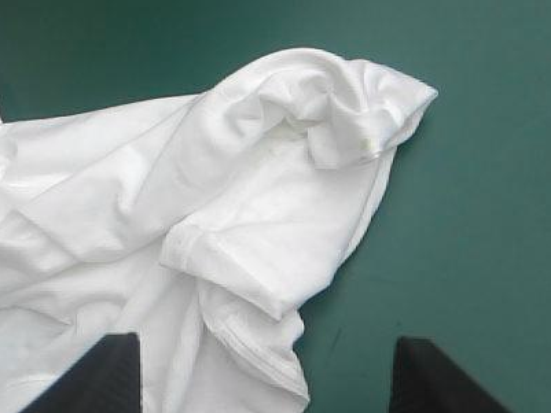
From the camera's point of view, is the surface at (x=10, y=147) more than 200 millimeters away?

yes

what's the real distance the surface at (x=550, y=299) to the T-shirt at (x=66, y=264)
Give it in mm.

295 millimeters

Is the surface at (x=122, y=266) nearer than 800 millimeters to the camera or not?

yes

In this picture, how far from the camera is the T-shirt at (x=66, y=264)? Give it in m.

0.431 meters

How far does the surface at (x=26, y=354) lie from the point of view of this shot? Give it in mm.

416 millimeters

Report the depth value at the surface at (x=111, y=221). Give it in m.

0.435 meters

